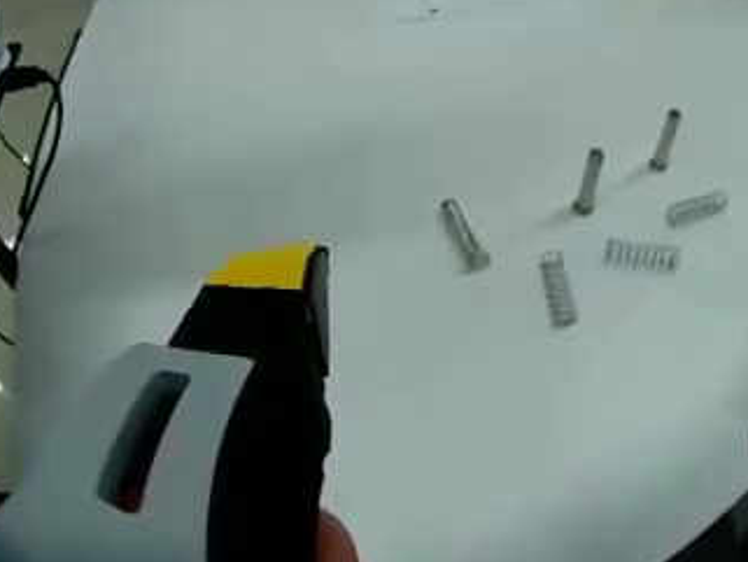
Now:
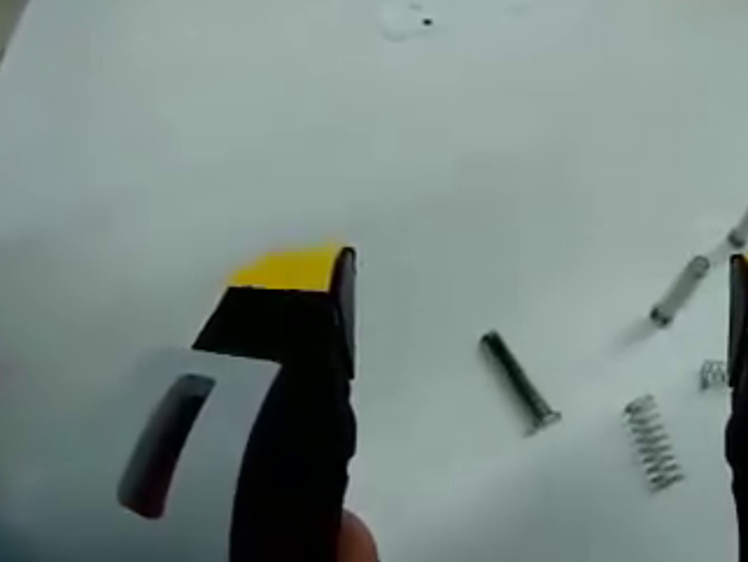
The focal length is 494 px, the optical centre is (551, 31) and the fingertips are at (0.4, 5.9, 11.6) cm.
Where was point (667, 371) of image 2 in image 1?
[579, 245]
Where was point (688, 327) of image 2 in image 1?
[602, 218]
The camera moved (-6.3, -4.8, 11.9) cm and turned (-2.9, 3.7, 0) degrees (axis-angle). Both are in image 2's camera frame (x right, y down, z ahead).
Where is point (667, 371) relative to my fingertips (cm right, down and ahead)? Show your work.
Match in image 1: (579, 245)
Lens distortion: too large to triangulate
Depth by eye ≈ 21.6 cm
Right of the camera ≈ 6.3 cm
Down from the camera ≈ 18.4 cm
Offset = (right, down, depth) - fingertips = (6.3, 18.4, 21.6) - (0.4, 5.9, 11.6) = (5.9, 12.5, 10.0) cm
Would closing now pinch that exact spot? no
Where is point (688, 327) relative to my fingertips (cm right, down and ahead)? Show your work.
Match in image 1: (602, 218)
Lens distortion: too large to triangulate
Depth by eye ≈ 24.1 cm
Right of the camera ≈ 7.9 cm
Down from the camera ≈ 17.1 cm
Offset = (right, down, depth) - fingertips = (7.9, 17.1, 24.1) - (0.4, 5.9, 11.6) = (7.5, 11.2, 12.5) cm
Would closing now pinch that exact spot? no
